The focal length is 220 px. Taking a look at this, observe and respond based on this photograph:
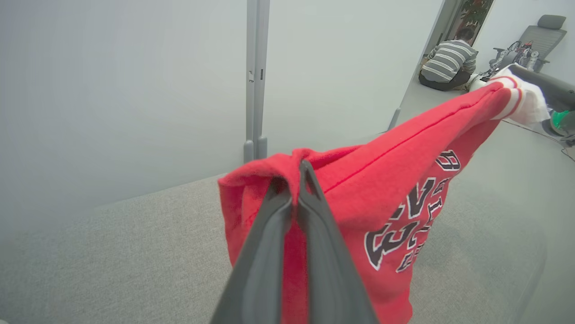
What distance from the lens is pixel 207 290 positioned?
0.27m

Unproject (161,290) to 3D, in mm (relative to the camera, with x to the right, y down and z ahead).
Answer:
(-156, 168, 266)

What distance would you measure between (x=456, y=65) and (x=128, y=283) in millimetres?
3283

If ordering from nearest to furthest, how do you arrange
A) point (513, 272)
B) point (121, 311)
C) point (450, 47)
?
1. point (121, 311)
2. point (513, 272)
3. point (450, 47)

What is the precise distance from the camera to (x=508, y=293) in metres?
0.34

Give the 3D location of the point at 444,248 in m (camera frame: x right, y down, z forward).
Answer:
(0.283, 0.167, 0.387)

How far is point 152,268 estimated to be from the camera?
285 millimetres

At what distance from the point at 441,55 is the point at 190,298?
10.548 ft

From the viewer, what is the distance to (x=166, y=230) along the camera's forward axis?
330mm

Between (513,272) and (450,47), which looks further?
(450,47)

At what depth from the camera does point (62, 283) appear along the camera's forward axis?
0.828 feet

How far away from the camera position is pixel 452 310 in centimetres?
30.0

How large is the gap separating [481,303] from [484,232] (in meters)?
0.18

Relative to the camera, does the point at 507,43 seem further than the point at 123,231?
Yes

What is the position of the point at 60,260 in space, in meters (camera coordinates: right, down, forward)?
(-0.300, 0.138, 0.273)

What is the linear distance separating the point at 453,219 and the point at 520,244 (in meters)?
0.14

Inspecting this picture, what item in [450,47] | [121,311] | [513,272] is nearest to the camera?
[121,311]

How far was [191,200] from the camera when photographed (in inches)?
14.91

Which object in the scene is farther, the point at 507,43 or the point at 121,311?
the point at 507,43

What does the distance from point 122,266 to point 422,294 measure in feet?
1.37

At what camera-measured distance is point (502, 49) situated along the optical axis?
2.63 meters

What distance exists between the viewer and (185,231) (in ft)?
1.09

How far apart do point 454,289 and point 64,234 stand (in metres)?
0.59
